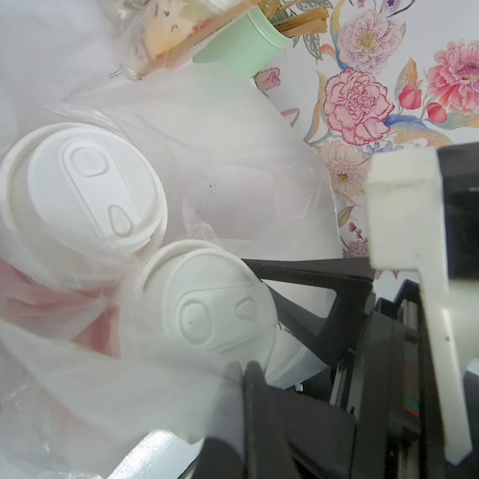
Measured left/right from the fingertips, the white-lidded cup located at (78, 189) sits 7.8 centimeters left.
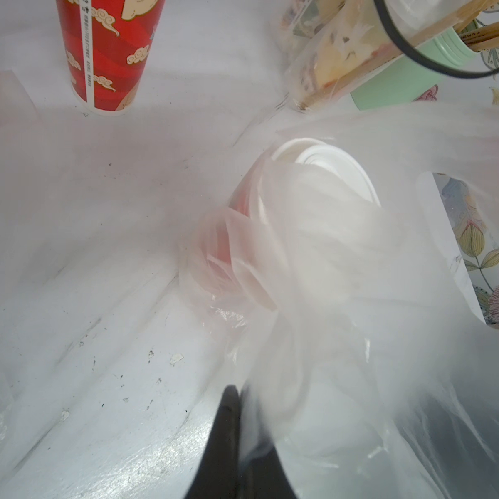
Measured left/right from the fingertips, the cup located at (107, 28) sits 9.2 centimeters left.
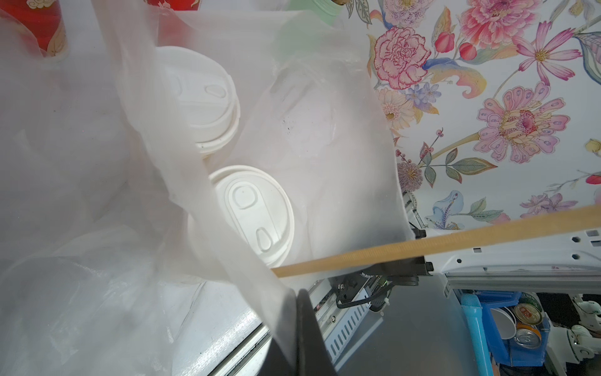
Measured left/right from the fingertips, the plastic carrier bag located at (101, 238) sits 22.9 centimeters left.
